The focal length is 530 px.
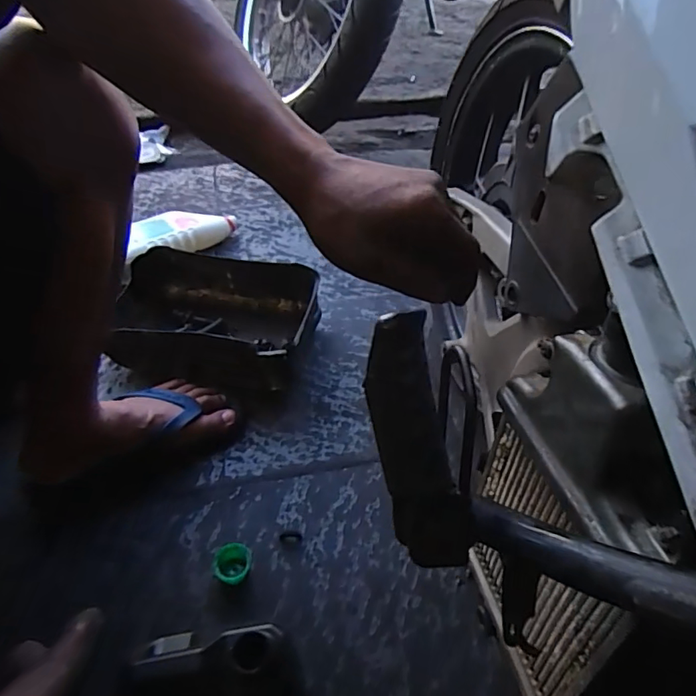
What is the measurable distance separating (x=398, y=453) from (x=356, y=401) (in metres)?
0.49

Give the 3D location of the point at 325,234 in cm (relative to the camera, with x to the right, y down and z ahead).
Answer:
(-1.4, -7.3, 34.3)

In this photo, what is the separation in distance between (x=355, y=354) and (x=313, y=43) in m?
0.79

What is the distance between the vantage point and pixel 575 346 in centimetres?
26.4

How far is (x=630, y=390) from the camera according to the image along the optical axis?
23.7 centimetres

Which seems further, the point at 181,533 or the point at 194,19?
the point at 181,533

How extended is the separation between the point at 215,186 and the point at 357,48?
0.38 meters

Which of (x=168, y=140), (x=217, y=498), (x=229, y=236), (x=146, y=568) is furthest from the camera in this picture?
(x=168, y=140)

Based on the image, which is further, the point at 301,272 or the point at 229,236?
the point at 229,236

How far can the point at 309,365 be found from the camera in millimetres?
762

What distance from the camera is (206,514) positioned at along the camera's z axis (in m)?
0.62

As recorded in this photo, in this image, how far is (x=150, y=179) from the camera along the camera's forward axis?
3.591 ft

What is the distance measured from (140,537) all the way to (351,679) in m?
0.27

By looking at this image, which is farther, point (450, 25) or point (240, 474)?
point (450, 25)

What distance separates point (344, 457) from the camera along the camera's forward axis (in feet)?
2.19

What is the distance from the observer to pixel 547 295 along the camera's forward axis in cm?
35.8

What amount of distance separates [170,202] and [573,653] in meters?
1.00

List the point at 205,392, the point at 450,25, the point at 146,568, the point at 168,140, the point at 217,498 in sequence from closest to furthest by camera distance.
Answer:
the point at 146,568, the point at 217,498, the point at 205,392, the point at 168,140, the point at 450,25

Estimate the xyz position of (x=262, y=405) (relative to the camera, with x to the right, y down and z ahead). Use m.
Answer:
(-0.114, 0.077, 0.714)

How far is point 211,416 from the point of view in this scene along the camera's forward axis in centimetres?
67.0

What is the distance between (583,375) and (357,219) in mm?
159

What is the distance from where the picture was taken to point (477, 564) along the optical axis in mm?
386

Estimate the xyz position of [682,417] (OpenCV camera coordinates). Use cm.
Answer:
(9.8, 2.1, 15.5)
